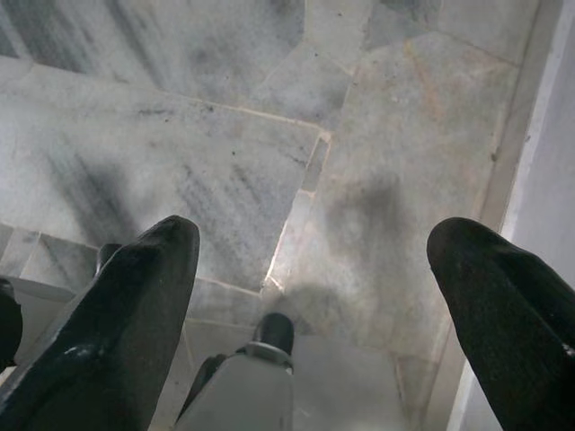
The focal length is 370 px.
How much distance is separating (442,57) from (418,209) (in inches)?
11.64

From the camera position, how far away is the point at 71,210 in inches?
26.96

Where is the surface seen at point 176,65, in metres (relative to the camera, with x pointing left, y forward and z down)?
(0.214, 0.708, -0.282)

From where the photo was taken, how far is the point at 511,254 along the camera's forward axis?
7.4 cm

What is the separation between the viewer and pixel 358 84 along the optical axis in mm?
686

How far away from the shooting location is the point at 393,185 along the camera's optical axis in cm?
66.1

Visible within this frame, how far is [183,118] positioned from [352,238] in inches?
15.27

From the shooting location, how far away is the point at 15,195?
27.41 inches

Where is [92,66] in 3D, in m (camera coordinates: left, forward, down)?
(0.384, 0.719, -0.285)

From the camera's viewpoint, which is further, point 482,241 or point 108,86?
point 108,86

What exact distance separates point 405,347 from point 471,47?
0.567m

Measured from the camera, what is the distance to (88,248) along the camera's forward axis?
0.674 metres

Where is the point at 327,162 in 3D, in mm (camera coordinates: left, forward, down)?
(-75, 671, -90)

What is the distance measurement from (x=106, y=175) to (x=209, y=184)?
0.200m

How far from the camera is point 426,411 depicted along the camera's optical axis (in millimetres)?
619

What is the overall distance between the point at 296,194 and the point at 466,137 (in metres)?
0.328

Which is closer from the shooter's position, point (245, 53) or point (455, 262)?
point (455, 262)

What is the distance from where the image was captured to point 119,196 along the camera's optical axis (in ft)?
2.240

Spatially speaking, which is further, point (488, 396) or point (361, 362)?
point (361, 362)

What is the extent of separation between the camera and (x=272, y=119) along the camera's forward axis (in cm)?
68.4

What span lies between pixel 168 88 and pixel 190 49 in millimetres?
88
